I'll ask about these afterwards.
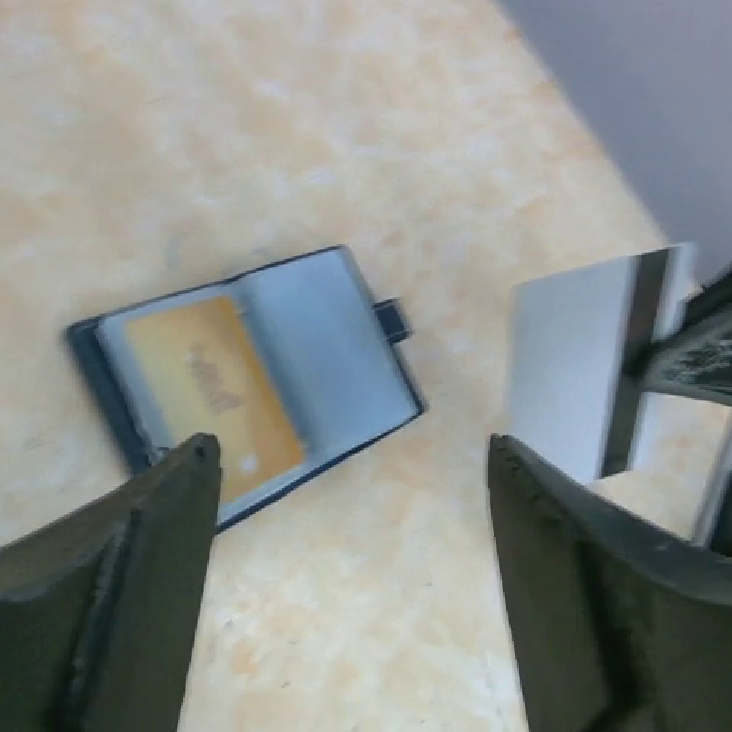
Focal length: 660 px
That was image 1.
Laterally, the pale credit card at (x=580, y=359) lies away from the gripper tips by 0.064m to the right.
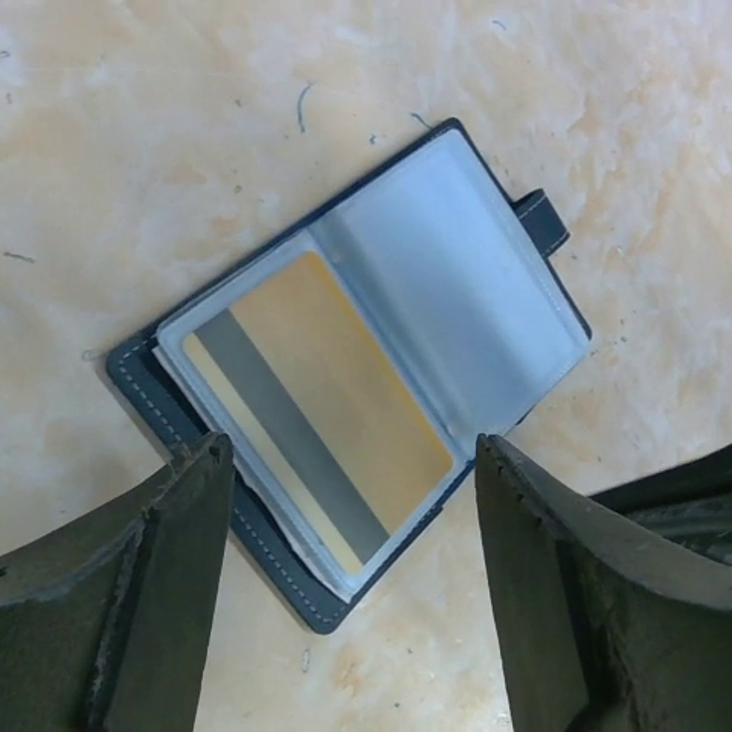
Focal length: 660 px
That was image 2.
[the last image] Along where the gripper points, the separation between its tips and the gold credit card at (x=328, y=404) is 0.037m.
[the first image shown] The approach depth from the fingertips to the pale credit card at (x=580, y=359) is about 0.040m.
